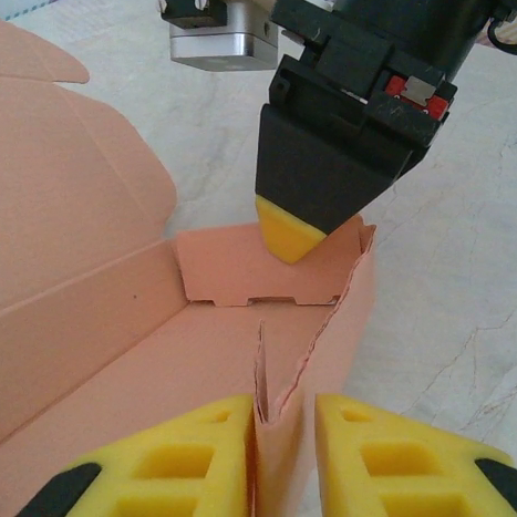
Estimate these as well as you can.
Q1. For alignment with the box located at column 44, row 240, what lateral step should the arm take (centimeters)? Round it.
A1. 9cm to the left, roughly.

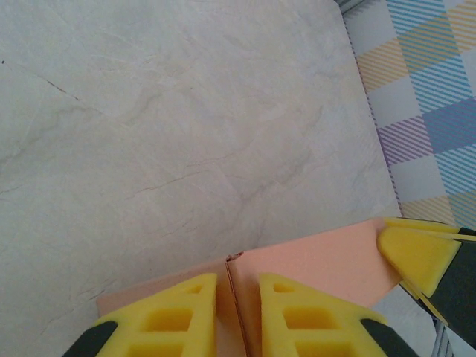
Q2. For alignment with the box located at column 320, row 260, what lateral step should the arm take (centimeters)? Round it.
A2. 4cm to the right, roughly.

